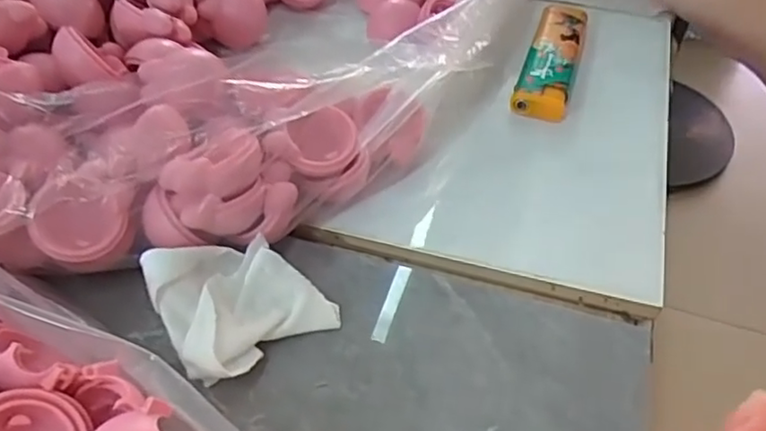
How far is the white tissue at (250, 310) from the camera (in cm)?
21.0
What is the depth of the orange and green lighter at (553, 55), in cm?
30.4
